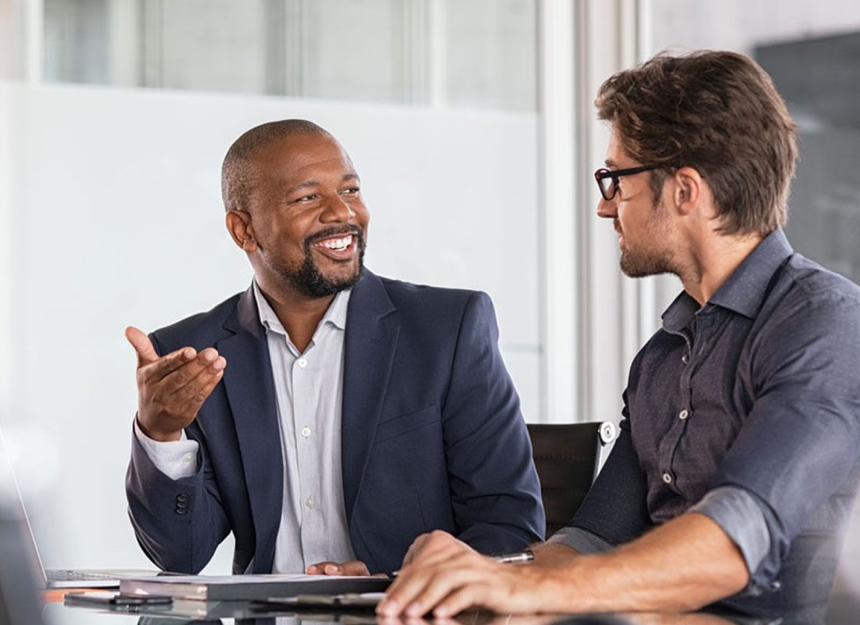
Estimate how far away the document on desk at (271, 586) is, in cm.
291.5
